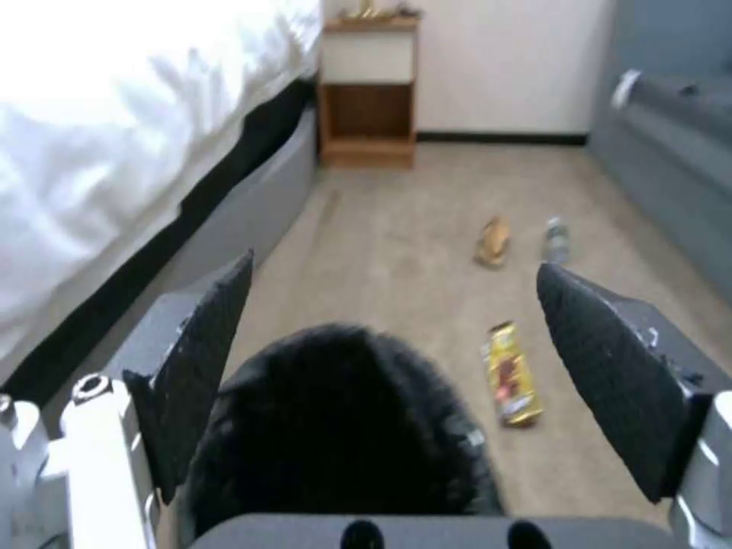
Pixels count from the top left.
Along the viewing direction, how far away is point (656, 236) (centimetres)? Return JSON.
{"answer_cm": 117}

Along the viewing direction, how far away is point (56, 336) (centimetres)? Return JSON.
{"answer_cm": 46}

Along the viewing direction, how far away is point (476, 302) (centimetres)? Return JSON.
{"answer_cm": 95}

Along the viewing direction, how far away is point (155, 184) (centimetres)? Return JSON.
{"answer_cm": 58}

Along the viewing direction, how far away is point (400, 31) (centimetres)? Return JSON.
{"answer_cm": 140}

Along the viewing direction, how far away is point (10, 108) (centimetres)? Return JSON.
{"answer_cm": 37}

